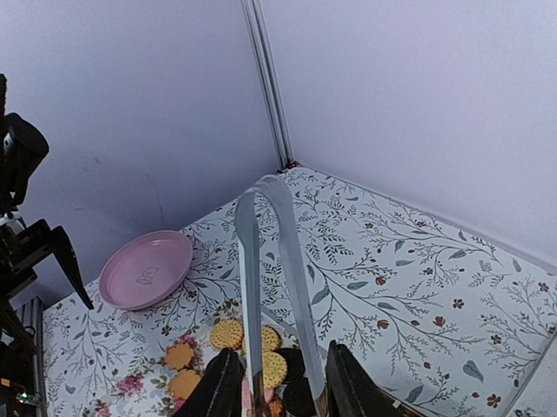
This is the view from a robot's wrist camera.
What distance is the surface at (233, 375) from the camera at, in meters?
About 0.083 m
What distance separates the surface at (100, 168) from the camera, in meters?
About 0.531 m
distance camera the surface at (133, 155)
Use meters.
About 0.568 m
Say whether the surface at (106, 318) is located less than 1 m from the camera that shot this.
Yes
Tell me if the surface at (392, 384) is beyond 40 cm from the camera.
No
